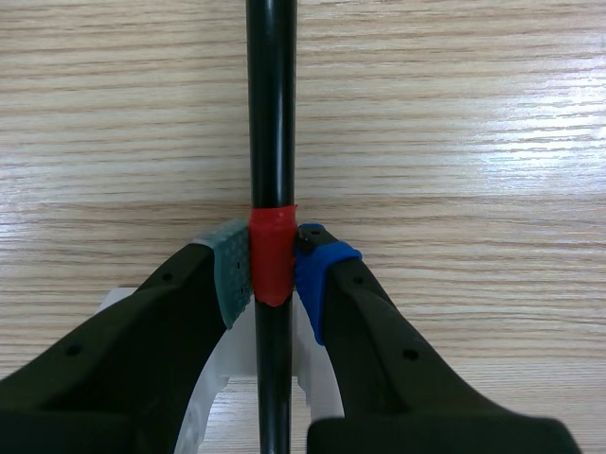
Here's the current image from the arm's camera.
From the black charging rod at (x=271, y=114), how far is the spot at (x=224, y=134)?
My estimate is 36mm.

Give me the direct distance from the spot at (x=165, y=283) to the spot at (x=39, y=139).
The distance is about 83mm.

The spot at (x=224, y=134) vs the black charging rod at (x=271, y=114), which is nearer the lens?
Closer: the black charging rod at (x=271, y=114)

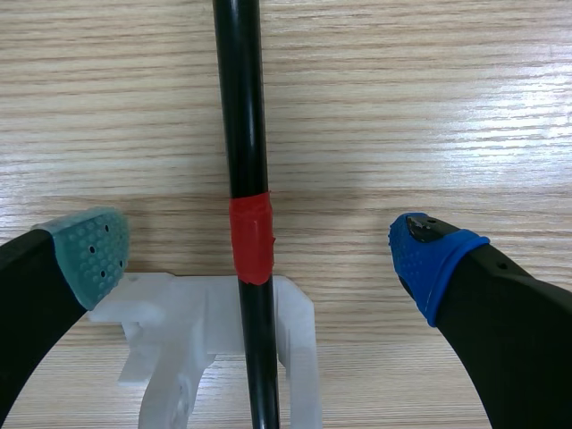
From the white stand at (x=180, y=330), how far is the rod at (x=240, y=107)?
My estimate is 87mm.

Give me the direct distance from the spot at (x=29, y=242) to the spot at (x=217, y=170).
The distance is about 65mm.

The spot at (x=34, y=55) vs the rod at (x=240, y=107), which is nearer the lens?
Closer: the rod at (x=240, y=107)

